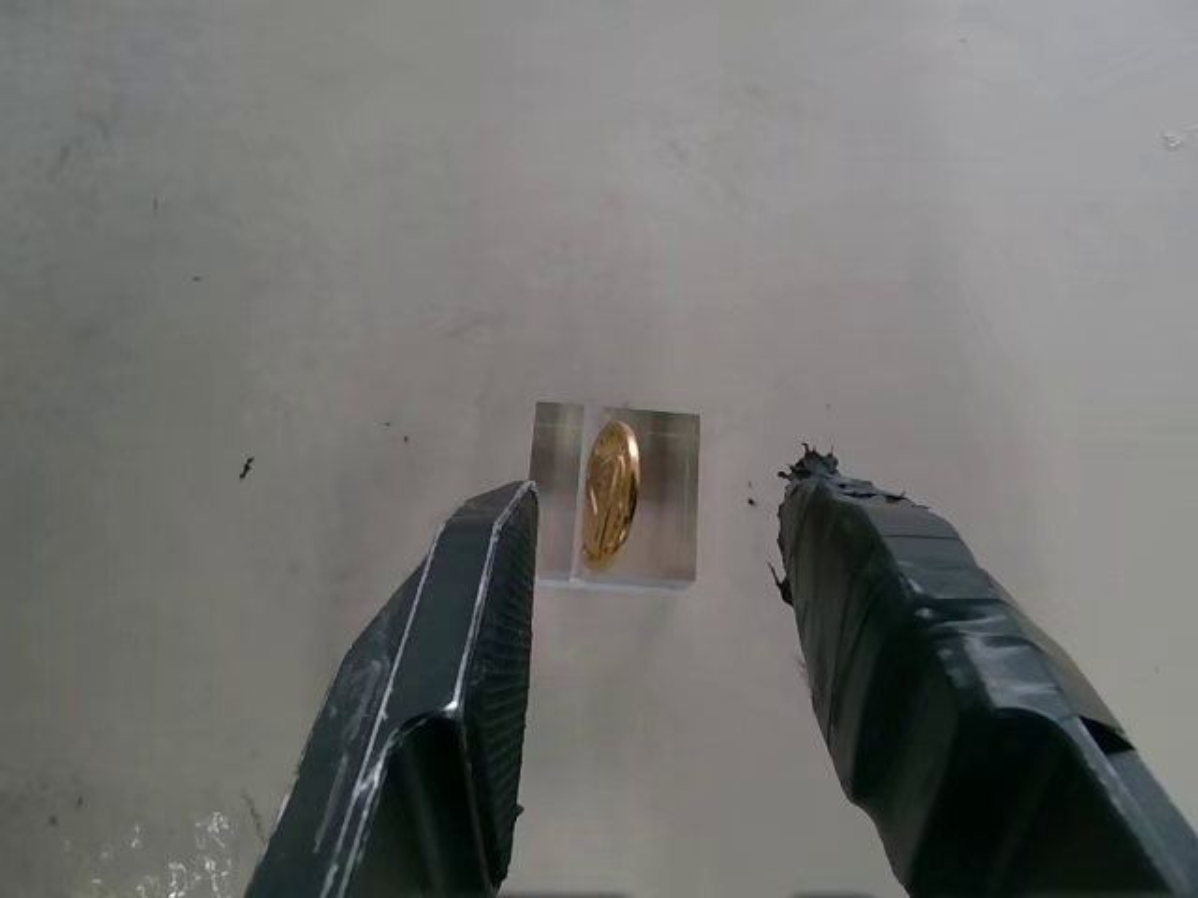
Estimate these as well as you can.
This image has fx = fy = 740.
**what depth is the gold coin at
Say it as you would aloud.**
thirteen centimetres

**Determine the length of the gold coin. Say it as you would aloud.**
three centimetres

